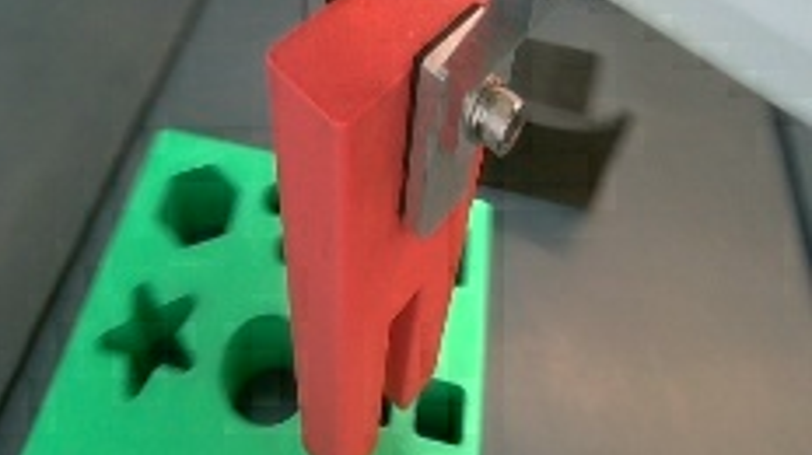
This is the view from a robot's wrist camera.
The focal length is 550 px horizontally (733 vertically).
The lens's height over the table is 32.1 centimeters.
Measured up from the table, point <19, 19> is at 9.5 centimeters.
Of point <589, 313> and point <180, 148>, point <589, 313> is lower.
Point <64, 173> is 2.7 centimeters above the table.
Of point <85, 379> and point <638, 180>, point <85, 379> is higher.
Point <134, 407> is 4.9 centimeters above the table.
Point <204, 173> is 4.5 centimeters above the table.
